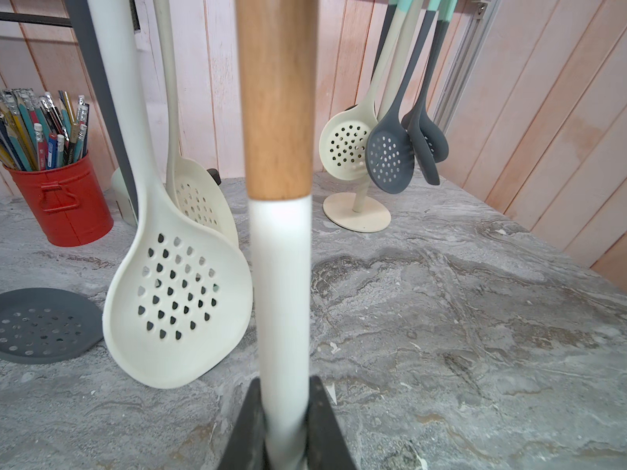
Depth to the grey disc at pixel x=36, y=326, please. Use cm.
around 24.3 cm
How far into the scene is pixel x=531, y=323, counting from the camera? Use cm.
around 39.1 cm
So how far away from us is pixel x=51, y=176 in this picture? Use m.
around 0.309 m
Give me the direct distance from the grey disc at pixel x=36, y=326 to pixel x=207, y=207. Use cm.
around 21.1 cm
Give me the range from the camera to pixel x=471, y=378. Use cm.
around 31.1 cm
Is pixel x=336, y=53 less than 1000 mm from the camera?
yep
